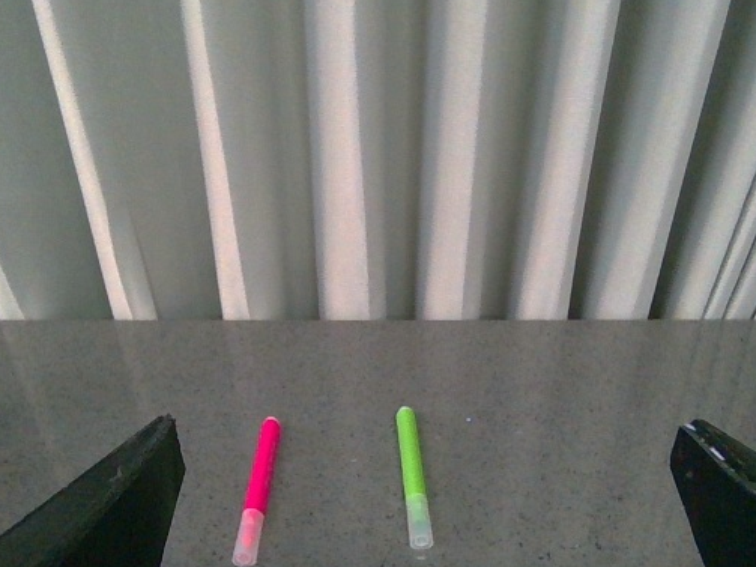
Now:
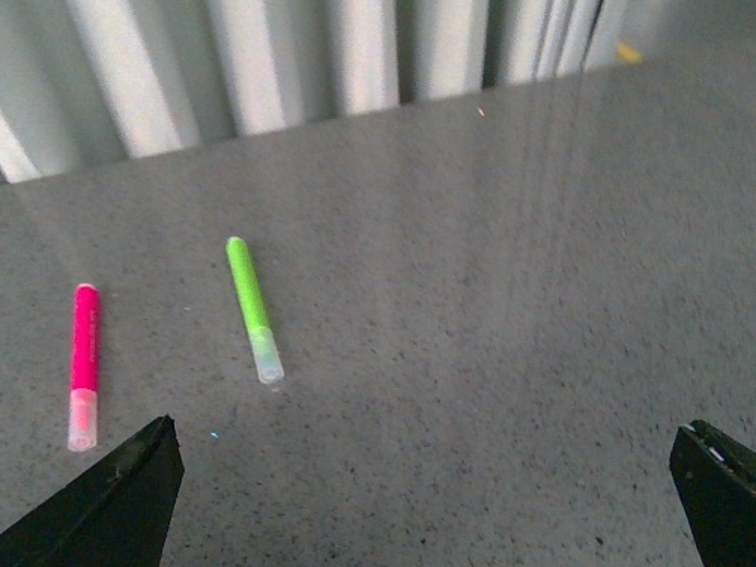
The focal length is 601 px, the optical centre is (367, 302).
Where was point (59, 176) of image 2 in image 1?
[264, 322]
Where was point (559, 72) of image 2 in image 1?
[730, 317]
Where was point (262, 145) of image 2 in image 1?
[438, 330]
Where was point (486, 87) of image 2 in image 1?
[653, 319]
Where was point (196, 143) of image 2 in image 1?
[381, 317]
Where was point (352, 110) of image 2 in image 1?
[523, 316]
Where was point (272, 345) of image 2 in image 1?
[426, 514]
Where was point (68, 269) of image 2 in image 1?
[258, 401]
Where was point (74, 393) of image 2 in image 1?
[246, 511]
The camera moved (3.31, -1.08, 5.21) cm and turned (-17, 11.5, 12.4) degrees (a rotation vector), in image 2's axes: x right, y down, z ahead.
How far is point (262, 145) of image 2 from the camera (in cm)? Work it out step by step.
Match in image 1: (438, 330)
Lens distortion: small
Without the rotation = (438, 330) rotated by (17, -11.5, -12.4) degrees = (302, 146)
Parallax in x = 302 - 262 = 40 px
Pixels from centre = 302 - 367 = -65 px
Depth = (focal length * move right - pixels from centre * move ahead) / parallax = (601 * 3.31 - (-65) * 5.21) / 40 = (1989.31 - (-338.65)) / 40 = 2327.96 / 40 = 58.2 cm
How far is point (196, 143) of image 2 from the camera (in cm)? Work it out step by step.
Match in image 1: (381, 317)
Lens distortion: small
Without the rotation = (381, 317) rotated by (17, -11.5, -12.4) degrees = (240, 144)
Parallax in x = 240 - 196 = 44 px
Pixels from centre = 240 - 367 = -127 px
Depth = (focal length * move right - pixels from centre * move ahead) / parallax = (601 * 3.31 - (-127) * 5.21) / 44 = (1989.31 - (-661.67)) / 44 = 2650.98 / 44 = 60.2 cm
